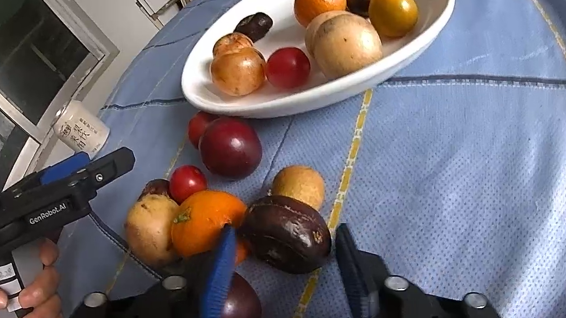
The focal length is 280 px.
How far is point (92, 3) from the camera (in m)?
0.978
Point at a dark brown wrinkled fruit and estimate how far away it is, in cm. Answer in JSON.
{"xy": [283, 232], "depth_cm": 10.6}
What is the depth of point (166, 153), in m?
0.246
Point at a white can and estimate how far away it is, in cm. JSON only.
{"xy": [77, 125], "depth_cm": 30.7}
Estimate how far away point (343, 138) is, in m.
0.164
